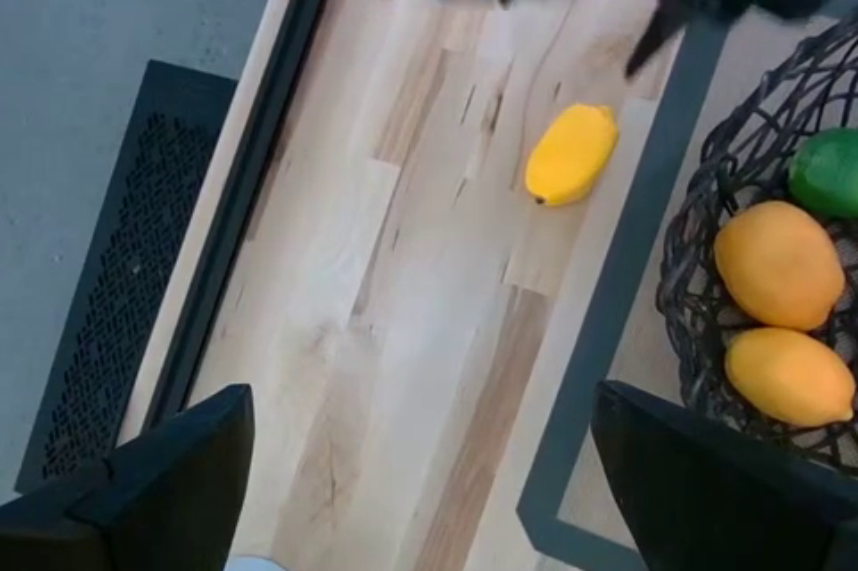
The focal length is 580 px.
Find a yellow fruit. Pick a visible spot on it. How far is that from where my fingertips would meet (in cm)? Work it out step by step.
Where the fingertips would meet: at (423, 410), depth ~ 11.0 cm
Yellow fruit: at (789, 375), depth ~ 31.9 cm
Ahead = object depth - fingertip depth = 31.9 - 11.0 = 20.9 cm
Right of the fingertips ~ 22.4 cm
Down from the fingertips ~ 1.8 cm
Distance = sqrt(ahead**2 + right**2 + down**2) = sqrt(20.9**2 + 22.4**2 + 1.8**2) = 30.7 cm
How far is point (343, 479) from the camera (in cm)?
41.1
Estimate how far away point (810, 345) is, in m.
0.32
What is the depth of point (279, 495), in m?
0.42
